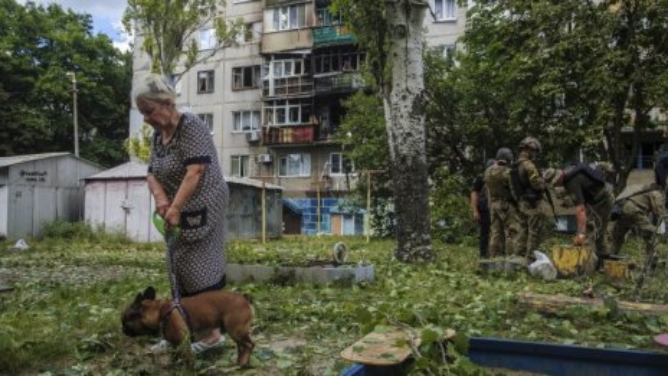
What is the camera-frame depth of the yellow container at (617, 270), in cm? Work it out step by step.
Edge pixels: (603, 269), (629, 269)
True span across the view ~ 34.3 cm
Apparent span = 629 - 603 = 26 px
Focal length ~ 660 px
Distance = focal length * true span / apparent span = 660 * 34.3 / 26 = 870.7 cm
